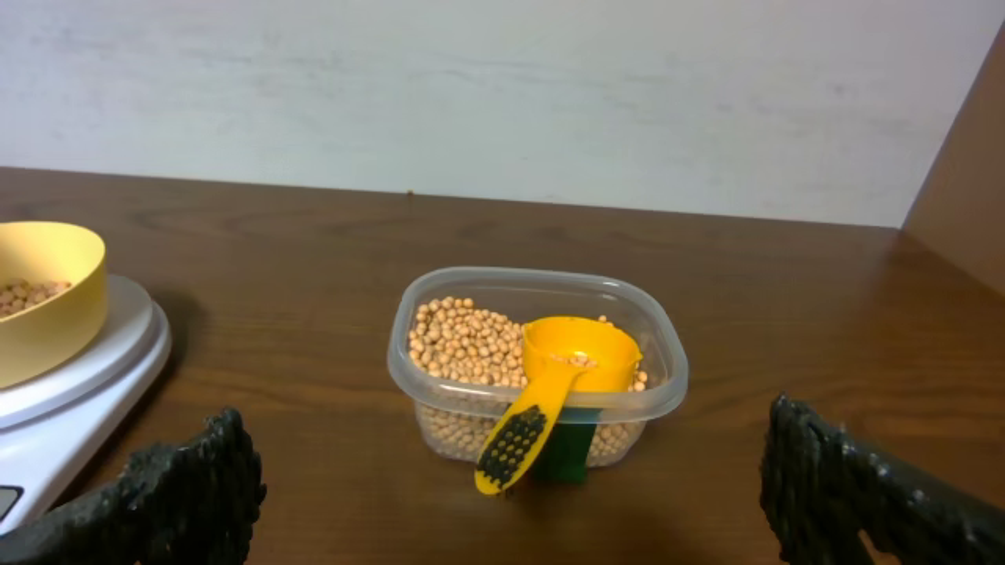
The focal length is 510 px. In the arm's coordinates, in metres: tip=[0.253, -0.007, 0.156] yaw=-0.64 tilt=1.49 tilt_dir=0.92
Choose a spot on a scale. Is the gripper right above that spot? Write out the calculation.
Scale: pixel (65, 408)
Spot straight below the gripper: below the image
Offset right in the image ~ -0.220 m
Offset up in the image ~ 0.132 m
Image right, in the arm's axes = (cos(yaw), sin(yaw)) = (cos(-0.64), sin(-0.64)) = (0.802, -0.597)
Image up, in the arm's axes = (-sin(yaw), cos(yaw)) = (0.597, 0.802)
Move = offset right * image right + offset up * image up = -0.220 * (0.802, -0.597) + 0.132 * (0.597, 0.802) = (-0.098, 0.237) m
New position = tip + move = (0.253, -0.007) + (-0.098, 0.237) = (0.155, 0.230) m
Length of the move = sqrt((-0.098)**2 + 0.237**2) = 0.256 m
Lined up (within 0.02 m)? 0.256 >= 0.02, so no
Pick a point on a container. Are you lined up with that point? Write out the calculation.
Container: pixel (459, 408)
Spot straight below the gripper: below the image
Offset right in the image ~ -0.012 m
Offset up in the image ~ 0.112 m
Image right, in the arm's axes = (cos(yaw), sin(yaw)) = (cos(-0.64), sin(-0.64)) = (0.802, -0.597)
Image up, in the arm's axes = (-sin(yaw), cos(yaw)) = (0.597, 0.802)
Move = offset right * image right + offset up * image up = -0.012 * (0.802, -0.597) + 0.112 * (0.597, 0.802) = (0.057, 0.097) m
New position = tip + move = (0.253, -0.007) + (0.057, 0.097) = (0.310, 0.090) m
Length of the move = sqrt(0.057**2 + 0.097**2) = 0.113 m
Lined up (within 0.02 m)? 0.113 >= 0.02, so no
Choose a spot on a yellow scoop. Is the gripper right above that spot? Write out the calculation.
Yellow scoop: pixel (581, 353)
Spot straight below the gripper: below the image
Offset right in the image ~ 0.057 m
Offset up in the image ~ 0.181 m
Image right, in the arm's axes = (cos(yaw), sin(yaw)) = (cos(-0.64), sin(-0.64)) = (0.802, -0.597)
Image up, in the arm's axes = (-sin(yaw), cos(yaw)) = (0.597, 0.802)
Move = offset right * image right + offset up * image up = 0.057 * (0.802, -0.597) + 0.181 * (0.597, 0.802) = (0.154, 0.111) m
New position = tip + move = (0.253, -0.007) + (0.154, 0.111) = (0.407, 0.104) m
Length of the move = sqrt(0.154**2 + 0.111**2) = 0.190 m
Lined up (within 0.02 m)? 0.190 >= 0.02, so no
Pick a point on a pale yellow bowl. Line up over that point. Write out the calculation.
Pale yellow bowl: pixel (51, 251)
Spot straight below the gripper: below the image
Offset right in the image ~ -0.269 m
Offset up in the image ~ 0.210 m
Image right, in the arm's axes = (cos(yaw), sin(yaw)) = (cos(-0.64), sin(-0.64)) = (0.802, -0.597)
Image up, in the arm's axes = (-sin(yaw), cos(yaw)) = (0.597, 0.802)
Move = offset right * image right + offset up * image up = -0.269 * (0.802, -0.597) + 0.210 * (0.597, 0.802) = (-0.090, 0.329) m
New position = tip + move = (0.253, -0.007) + (-0.090, 0.329) = (0.163, 0.322) m
Length of the move = sqrt((-0.090)**2 + 0.329**2) = 0.341 m
Lined up to begin with (within 0.02 m)? 0.341 >= 0.02, so no
